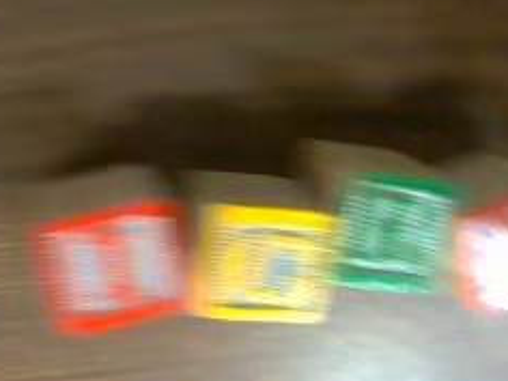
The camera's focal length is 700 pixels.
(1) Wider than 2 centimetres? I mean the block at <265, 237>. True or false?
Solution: true
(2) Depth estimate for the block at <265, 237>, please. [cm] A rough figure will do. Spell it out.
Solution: seventeen centimetres
